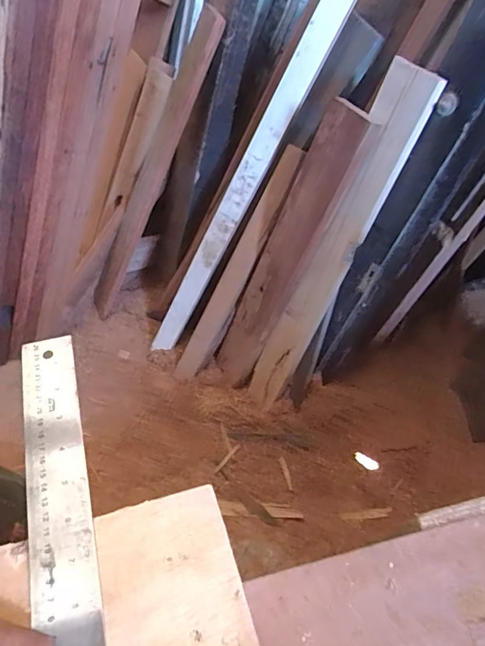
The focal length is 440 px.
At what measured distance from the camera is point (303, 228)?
3.230 ft

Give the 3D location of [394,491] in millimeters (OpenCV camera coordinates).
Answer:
(389, 431, 1132)

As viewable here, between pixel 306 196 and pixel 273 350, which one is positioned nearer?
pixel 306 196

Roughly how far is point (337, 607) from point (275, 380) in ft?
2.56

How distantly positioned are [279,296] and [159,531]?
82.5 centimetres

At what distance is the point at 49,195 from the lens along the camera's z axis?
107.7 cm

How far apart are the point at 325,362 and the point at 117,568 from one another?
3.148 feet

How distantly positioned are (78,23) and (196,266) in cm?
58.7

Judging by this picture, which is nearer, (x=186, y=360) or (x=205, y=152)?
(x=205, y=152)

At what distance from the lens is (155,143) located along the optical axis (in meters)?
1.31

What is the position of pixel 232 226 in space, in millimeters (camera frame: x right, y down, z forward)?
(-25, -241, 1109)

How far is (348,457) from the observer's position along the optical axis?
3.862 feet

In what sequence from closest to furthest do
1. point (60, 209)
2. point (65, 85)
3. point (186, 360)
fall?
point (65, 85) → point (60, 209) → point (186, 360)

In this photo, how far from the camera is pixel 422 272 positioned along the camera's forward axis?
1.06 m

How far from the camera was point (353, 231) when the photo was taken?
929 mm

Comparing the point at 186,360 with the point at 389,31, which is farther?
the point at 186,360

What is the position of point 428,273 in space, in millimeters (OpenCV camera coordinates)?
(447, -119, 1065)

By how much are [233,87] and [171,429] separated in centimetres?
88.7

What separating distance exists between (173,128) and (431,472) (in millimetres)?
1151

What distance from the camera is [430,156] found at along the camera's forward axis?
826 mm

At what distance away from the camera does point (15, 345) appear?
1.34 metres

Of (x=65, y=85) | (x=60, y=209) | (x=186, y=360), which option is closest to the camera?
(x=65, y=85)

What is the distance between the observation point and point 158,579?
0.28 m
